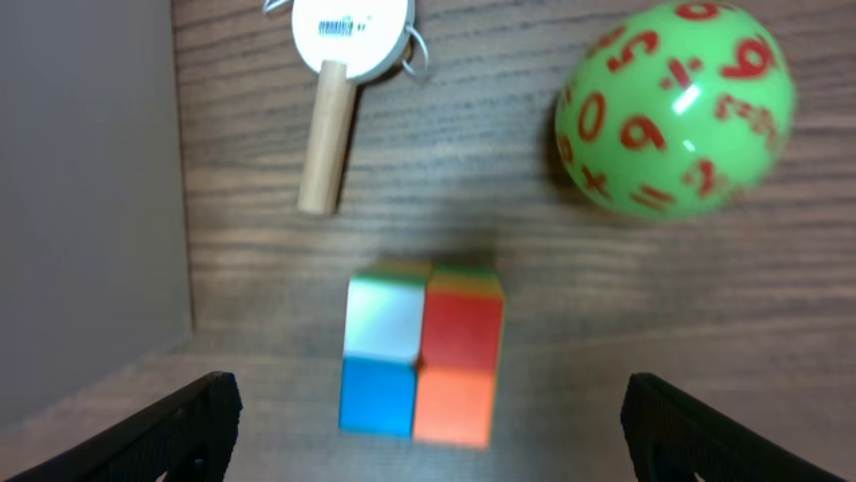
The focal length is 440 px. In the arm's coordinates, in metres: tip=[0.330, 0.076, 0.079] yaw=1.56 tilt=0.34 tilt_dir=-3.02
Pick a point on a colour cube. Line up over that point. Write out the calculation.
Colour cube: pixel (423, 316)
Spot straight below the gripper: (430, 339)
Error right in the image ≈ -0.002 m
Error up in the image ≈ 0.007 m
Image right, in the arm's axes = (cos(yaw), sin(yaw)) = (cos(1.56), sin(1.56)) = (0.011, 1.000)
Image up, in the arm's axes = (-sin(yaw), cos(yaw)) = (-1.000, 0.011)
Move = error right × image right + error up × image up = -0.002 × (0.011, 1.000) + 0.007 × (-1.000, 0.011) = (-0.007, -0.002) m
New position = tip + move = (0.330, 0.076) + (-0.007, -0.002) = (0.323, 0.074) m
Length of the move = √((-0.007)² + (-0.002)²) = 0.007 m
Lined up before the move (within 0.02 m)? 0.007 < 0.02, so yes
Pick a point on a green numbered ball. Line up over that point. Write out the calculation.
Green numbered ball: pixel (678, 94)
Spot straight below the gripper: (430, 339)
Error right in the image ≈ 0.063 m
Error up in the image ≈ 0.071 m
Image right, in the arm's axes = (cos(yaw), sin(yaw)) = (cos(1.56), sin(1.56)) = (0.011, 1.000)
Image up, in the arm's axes = (-sin(yaw), cos(yaw)) = (-1.000, 0.011)
Move = error right × image right + error up × image up = 0.063 × (0.011, 1.000) + 0.071 × (-1.000, 0.011) = (-0.070, 0.064) m
New position = tip + move = (0.330, 0.076) + (-0.070, 0.064) = (0.260, 0.140) m
Length of the move = √((-0.070)² + 0.064²) = 0.095 m
Lined up before the move (within 0.02 m)? 0.095 ≥ 0.02, so no
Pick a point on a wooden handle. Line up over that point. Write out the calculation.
Wooden handle: pixel (337, 91)
Spot straight below the gripper: (430, 339)
Error right in the image ≈ -0.037 m
Error up in the image ≈ 0.084 m
Image right, in the arm's axes = (cos(yaw), sin(yaw)) = (cos(1.56), sin(1.56)) = (0.011, 1.000)
Image up, in the arm's axes = (-sin(yaw), cos(yaw)) = (-1.000, 0.011)
Move = error right × image right + error up × image up = -0.037 × (0.011, 1.000) + 0.084 × (-1.000, 0.011) = (-0.084, -0.036) m
New position = tip + move = (0.330, 0.076) + (-0.084, -0.036) = (0.246, 0.040) m
Length of the move = √((-0.084)² + (-0.036)²) = 0.091 m
Lined up before the move (within 0.02 m)? 0.091 ≥ 0.02, so no
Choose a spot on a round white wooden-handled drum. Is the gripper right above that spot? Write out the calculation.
Round white wooden-handled drum: pixel (352, 32)
Spot straight below the gripper: (430, 339)
Error right in the image ≈ -0.031 m
Error up in the image ≈ 0.106 m
Image right, in the arm's axes = (cos(yaw), sin(yaw)) = (cos(1.56), sin(1.56)) = (0.011, 1.000)
Image up, in the arm's axes = (-sin(yaw), cos(yaw)) = (-1.000, 0.011)
Move = error right × image right + error up × image up = -0.031 × (0.011, 1.000) + 0.106 × (-1.000, 0.011) = (-0.106, -0.030) m
New position = tip + move = (0.330, 0.076) + (-0.106, -0.030) = (0.224, 0.046) m
Length of the move = √((-0.106)² + (-0.030)²) = 0.110 m
Lined up (within 0.02 m)? 0.110 ≥ 0.02, so no
